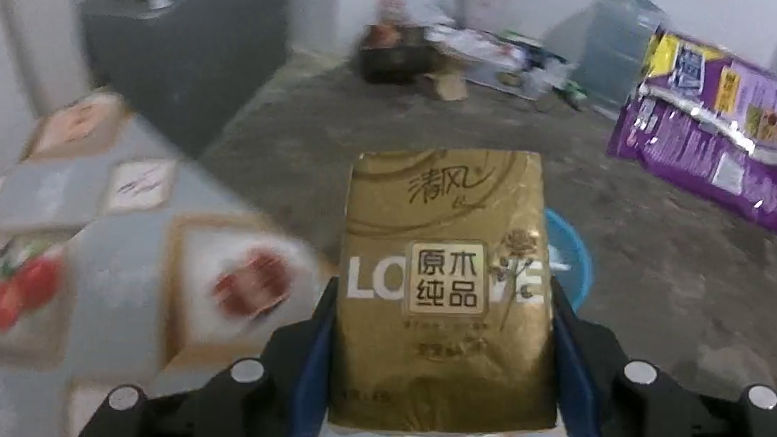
How far should the jaws open to grab the gold tissue pack? (in mm) Digits only.

50

What's the camera's distance to the gold tissue pack? (in mm) Digits only.

95

